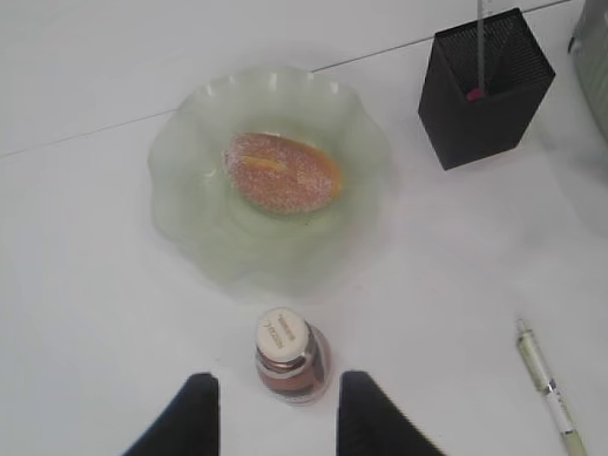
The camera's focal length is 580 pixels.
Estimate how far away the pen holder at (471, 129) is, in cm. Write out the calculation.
Real span ~ 12.2 cm
Opposite edges: (419, 108), (550, 65)
Span in the image = sqrt((550 - 419)**2 + (108 - 65)**2) = 138 px
Distance = focal length * real span / span in the image = 580 * 12.2 / 138 = 51.3 cm
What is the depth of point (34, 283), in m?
0.565
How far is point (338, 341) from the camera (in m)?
0.508
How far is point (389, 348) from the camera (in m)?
0.500
